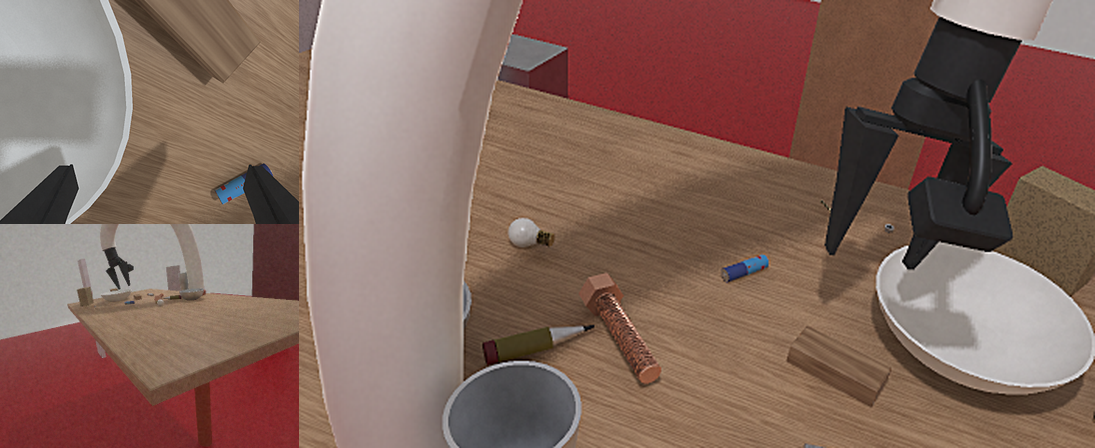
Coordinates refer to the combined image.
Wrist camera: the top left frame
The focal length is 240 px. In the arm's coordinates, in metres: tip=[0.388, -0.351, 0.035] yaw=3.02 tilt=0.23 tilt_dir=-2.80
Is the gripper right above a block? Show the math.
Block: pixel (202, 27)
Going straight down, the gripper lands at: (140, 112)
Offset right in the image ≈ 0.034 m
Offset up in the image ≈ 0.055 m
Image right, in the arm's axes = (cos(yaw), sin(yaw)) = (cos(3.02), sin(3.02)) = (-0.993, 0.121)
Image up, in the arm's axes = (-sin(yaw), cos(yaw)) = (-0.121, -0.993)
Move = offset right × image right + offset up × image up = 0.034 × (-0.993, 0.121) + 0.055 × (-0.121, -0.993) = (-0.040, -0.051) m
Target = tip + move = (0.388, -0.351) + (-0.040, -0.051) = (0.348, -0.402) m
Distance to move = √((-0.040)² + (-0.051)²) = 0.065 m
Lined up (within 0.02 m)? 0.065 ≥ 0.02, so no
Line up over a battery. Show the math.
Battery: pixel (234, 188)
Going straight down, the gripper lands at: (140, 112)
Offset right in the image ≈ 0.077 m
Offset up in the image ≈ -0.070 m
Image right, in the arm's axes = (cos(yaw), sin(yaw)) = (cos(3.02), sin(3.02)) = (-0.993, 0.121)
Image up, in the arm's axes = (-sin(yaw), cos(yaw)) = (-0.121, -0.993)
Move = offset right × image right + offset up × image up = 0.077 × (-0.993, 0.121) + (-0.070) × (-0.121, -0.993) = (-0.068, 0.079) m
Target = tip + move = (0.388, -0.351) + (-0.068, 0.079) = (0.320, -0.272) m
Distance to move = √((-0.068)² + 0.079²) = 0.104 m
Lined up already (within 0.02 m)? 0.104 ≥ 0.02, so no
